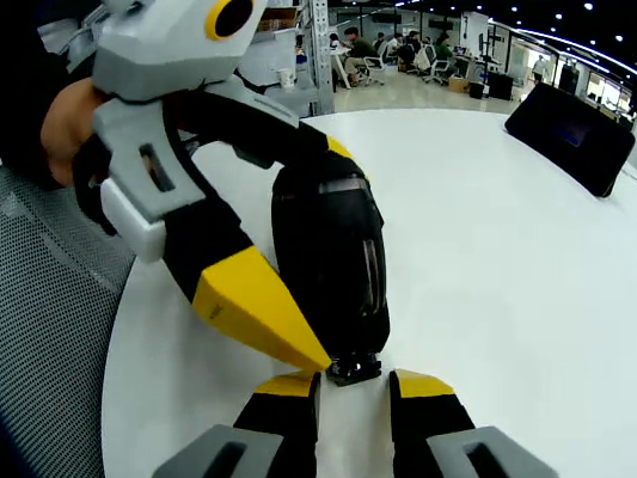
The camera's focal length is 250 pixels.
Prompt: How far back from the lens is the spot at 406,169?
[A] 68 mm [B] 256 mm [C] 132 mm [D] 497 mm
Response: B

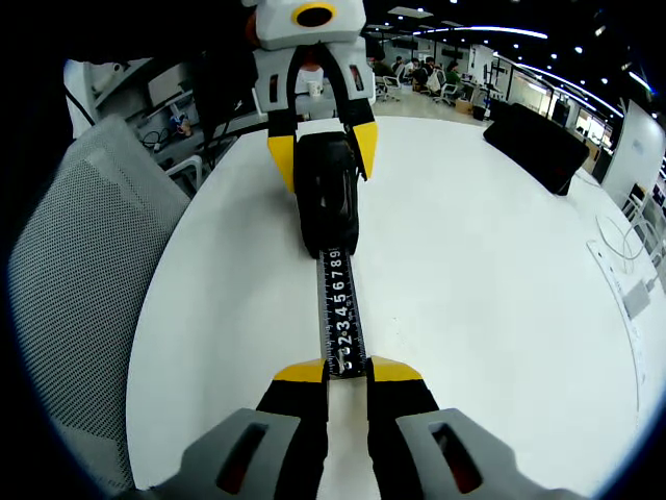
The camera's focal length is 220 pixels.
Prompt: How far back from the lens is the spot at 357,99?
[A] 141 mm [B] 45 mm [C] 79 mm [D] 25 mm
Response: A

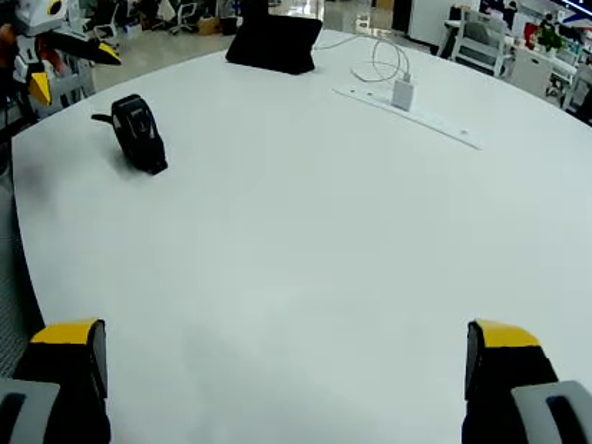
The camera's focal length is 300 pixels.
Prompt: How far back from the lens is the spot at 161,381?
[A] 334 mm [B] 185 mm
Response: B

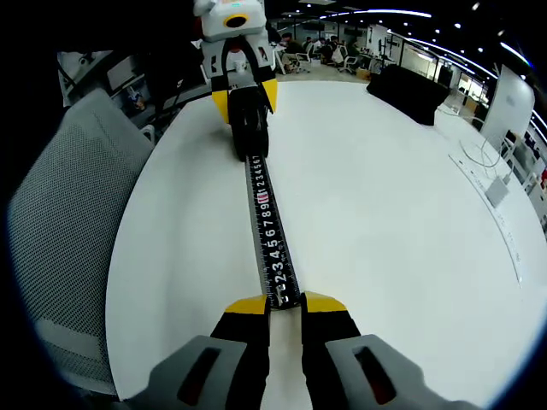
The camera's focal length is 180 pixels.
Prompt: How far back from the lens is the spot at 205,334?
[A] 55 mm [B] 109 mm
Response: B

